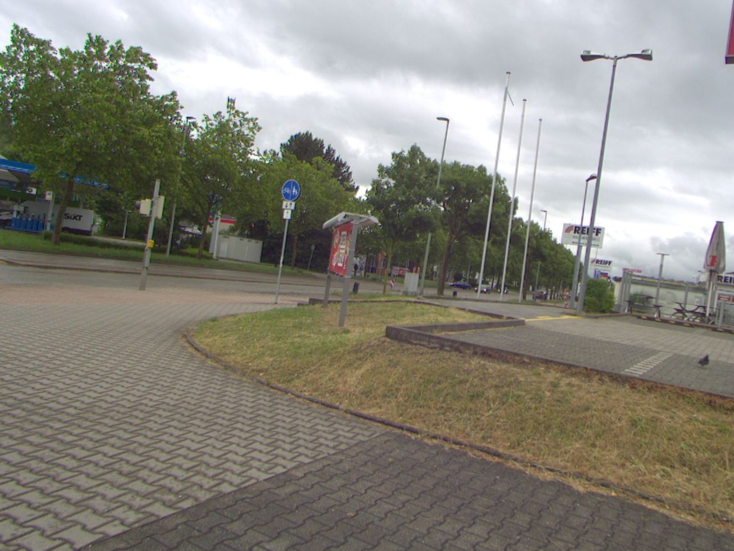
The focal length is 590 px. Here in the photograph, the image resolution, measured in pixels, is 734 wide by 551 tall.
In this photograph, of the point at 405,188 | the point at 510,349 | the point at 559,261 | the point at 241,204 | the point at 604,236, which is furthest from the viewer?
the point at 559,261

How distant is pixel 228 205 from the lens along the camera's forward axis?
149 ft

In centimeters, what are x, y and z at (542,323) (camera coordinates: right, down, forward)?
(364, 95, 1196)

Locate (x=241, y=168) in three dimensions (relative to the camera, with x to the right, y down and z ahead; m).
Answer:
(-9.72, -8.07, 46.88)

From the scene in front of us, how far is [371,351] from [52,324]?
4956 mm

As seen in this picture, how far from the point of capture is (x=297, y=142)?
74.1 meters

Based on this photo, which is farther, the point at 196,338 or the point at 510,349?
the point at 196,338

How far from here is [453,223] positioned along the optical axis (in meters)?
37.0

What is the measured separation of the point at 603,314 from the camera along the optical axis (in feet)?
57.3

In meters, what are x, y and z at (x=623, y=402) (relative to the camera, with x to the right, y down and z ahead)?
(2.30, 1.09, 5.11)

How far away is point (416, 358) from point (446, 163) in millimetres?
32921

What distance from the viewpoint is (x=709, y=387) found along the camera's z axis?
6.06m

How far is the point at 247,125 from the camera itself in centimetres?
4783

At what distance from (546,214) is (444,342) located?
63230 mm

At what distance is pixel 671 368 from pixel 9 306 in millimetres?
10342

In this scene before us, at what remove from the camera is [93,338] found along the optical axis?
792cm

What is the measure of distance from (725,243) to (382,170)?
15.9 m

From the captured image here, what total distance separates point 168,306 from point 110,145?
23344 mm

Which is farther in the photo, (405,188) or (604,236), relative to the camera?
(604,236)

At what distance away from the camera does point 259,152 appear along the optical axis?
50.5 metres

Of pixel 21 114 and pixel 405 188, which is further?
pixel 21 114

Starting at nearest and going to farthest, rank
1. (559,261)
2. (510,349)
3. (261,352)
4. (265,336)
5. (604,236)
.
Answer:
(510,349)
(261,352)
(265,336)
(604,236)
(559,261)

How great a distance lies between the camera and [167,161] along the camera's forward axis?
3645 centimetres
